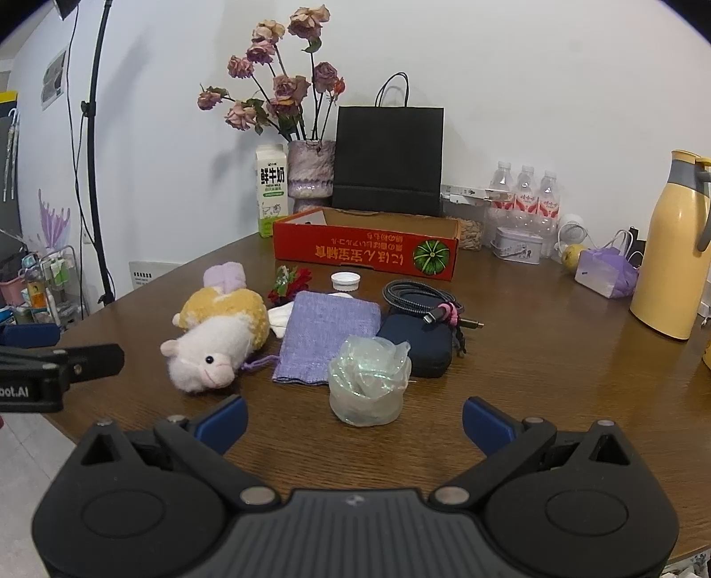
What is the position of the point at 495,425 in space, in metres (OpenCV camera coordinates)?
(0.047, 0.036, 0.102)

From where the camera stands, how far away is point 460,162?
0.73 meters

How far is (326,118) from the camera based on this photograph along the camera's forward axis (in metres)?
0.76

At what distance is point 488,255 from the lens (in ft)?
2.26

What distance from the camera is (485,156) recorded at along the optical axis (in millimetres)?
708

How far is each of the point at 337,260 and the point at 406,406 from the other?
360mm

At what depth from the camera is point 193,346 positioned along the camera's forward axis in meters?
0.24

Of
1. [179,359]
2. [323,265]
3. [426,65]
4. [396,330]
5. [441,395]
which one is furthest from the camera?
[426,65]

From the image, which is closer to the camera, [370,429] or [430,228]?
[370,429]

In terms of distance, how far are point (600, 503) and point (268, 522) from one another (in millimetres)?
62

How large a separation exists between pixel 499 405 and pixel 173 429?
0.823ft

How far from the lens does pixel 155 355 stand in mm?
300

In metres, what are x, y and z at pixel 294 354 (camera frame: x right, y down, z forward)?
(-0.057, 0.031, 0.298)

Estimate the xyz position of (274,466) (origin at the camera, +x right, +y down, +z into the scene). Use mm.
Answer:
(-53, 95, 195)

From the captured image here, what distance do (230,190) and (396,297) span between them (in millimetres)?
827

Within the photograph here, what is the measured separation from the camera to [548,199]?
2.201ft

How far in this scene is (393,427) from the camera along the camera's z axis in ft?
0.76

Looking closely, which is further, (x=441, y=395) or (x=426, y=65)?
(x=426, y=65)

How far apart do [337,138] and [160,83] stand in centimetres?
80.2

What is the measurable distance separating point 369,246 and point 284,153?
39.5 centimetres

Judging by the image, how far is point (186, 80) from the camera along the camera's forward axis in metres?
0.79

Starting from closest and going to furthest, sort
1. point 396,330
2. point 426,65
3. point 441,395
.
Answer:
1. point 441,395
2. point 396,330
3. point 426,65

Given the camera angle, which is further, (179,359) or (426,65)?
(426,65)
